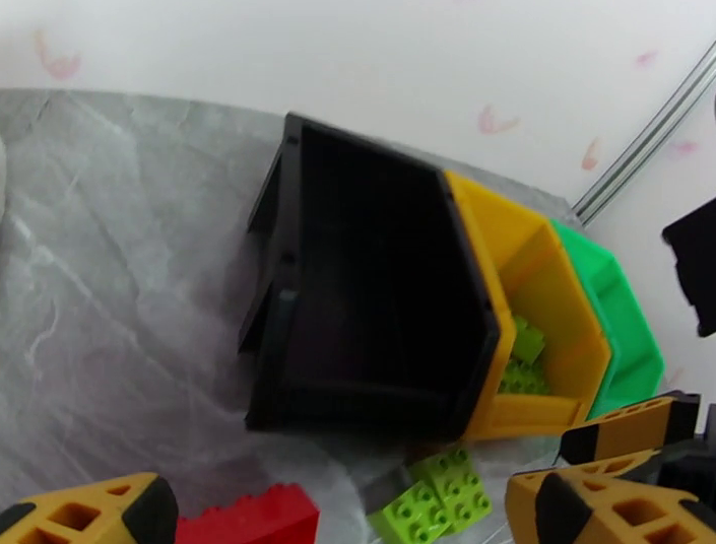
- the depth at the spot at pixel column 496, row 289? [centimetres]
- 23.3 centimetres.
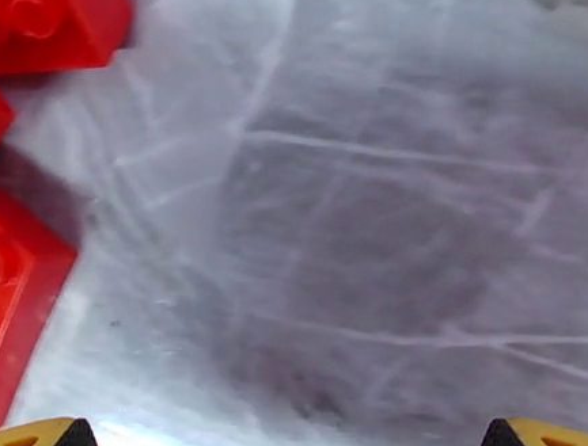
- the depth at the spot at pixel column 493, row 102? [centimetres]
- 11.3 centimetres.
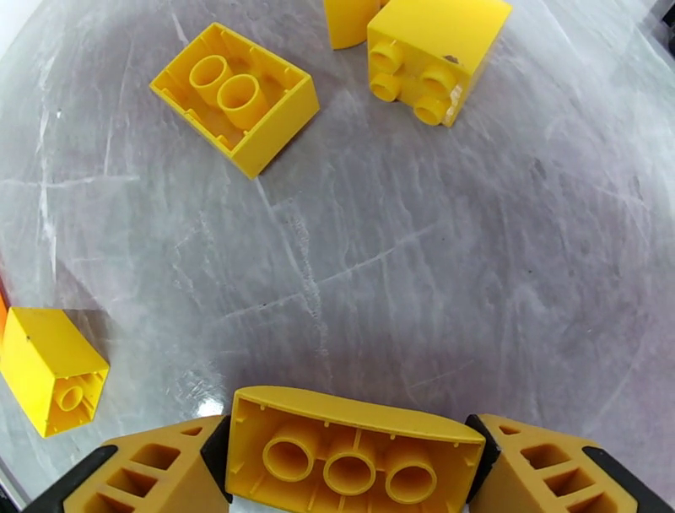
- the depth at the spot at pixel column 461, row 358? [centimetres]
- 9.9 centimetres.
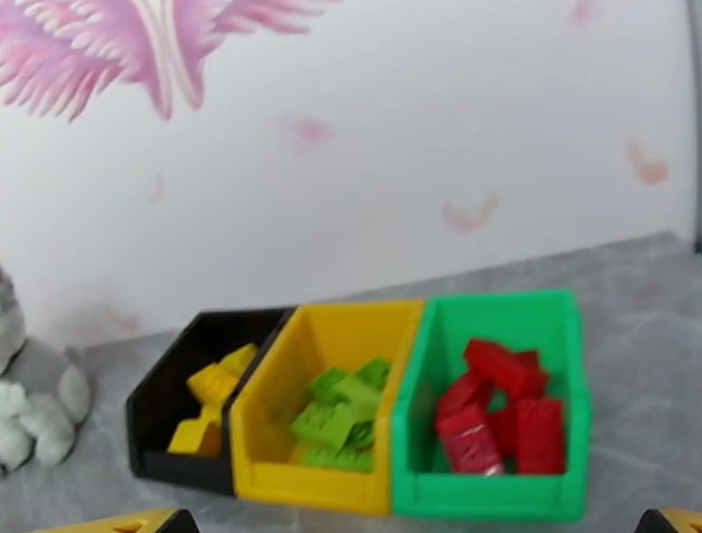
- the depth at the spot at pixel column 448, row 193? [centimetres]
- 57.0 centimetres.
